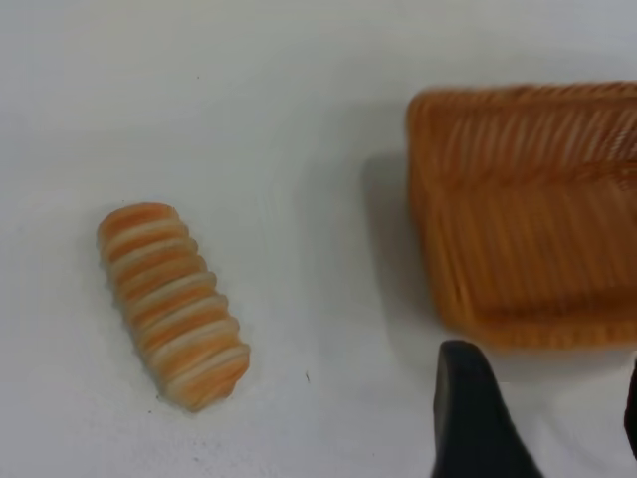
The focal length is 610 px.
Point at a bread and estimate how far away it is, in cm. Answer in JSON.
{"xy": [184, 331], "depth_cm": 38.2}
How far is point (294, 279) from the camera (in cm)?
46.5
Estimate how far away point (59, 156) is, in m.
0.457
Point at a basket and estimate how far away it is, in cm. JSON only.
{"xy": [523, 171], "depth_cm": 52.4}
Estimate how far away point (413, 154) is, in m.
0.452
